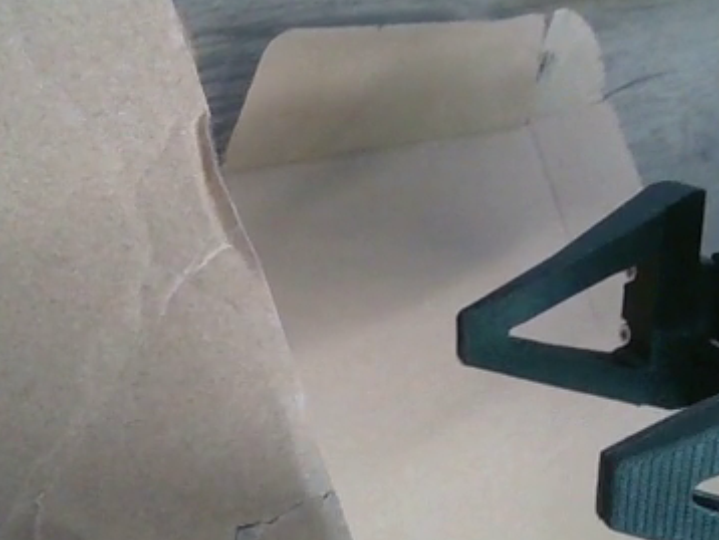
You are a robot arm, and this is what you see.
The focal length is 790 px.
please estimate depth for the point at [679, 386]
It's about 235 millimetres away.
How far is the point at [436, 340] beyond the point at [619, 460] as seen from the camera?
Estimated 206 millimetres.
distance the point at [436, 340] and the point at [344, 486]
Straight line: 80 millimetres.
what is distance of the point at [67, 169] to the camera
Around 112 millimetres.
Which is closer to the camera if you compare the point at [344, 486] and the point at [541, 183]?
The point at [344, 486], I think.
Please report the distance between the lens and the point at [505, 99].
I'd say 406 millimetres.
